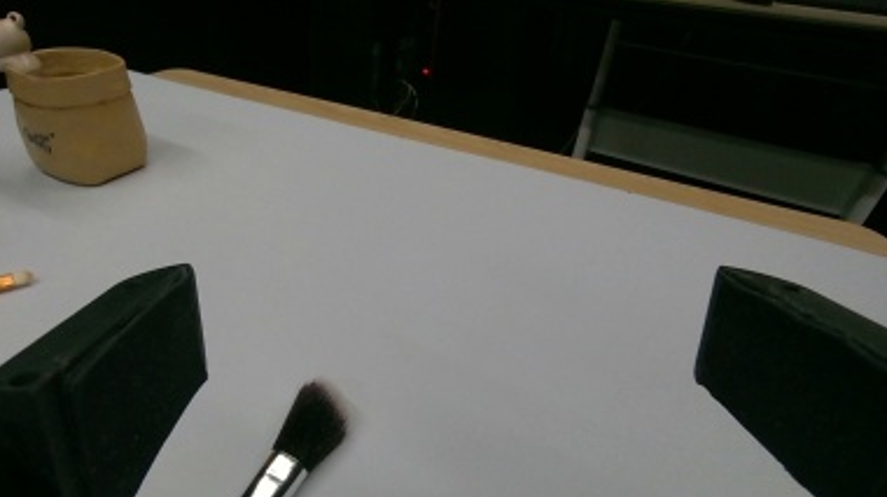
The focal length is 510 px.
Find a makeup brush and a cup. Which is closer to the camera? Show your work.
Makeup brush: pixel (311, 430), depth ≈ 18.7 cm
Cup: pixel (78, 122), depth ≈ 33.5 cm
Depths: 18.7 < 33.5
Closer: makeup brush
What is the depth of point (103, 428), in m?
0.061
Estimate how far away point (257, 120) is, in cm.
48.5
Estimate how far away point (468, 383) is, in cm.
22.7
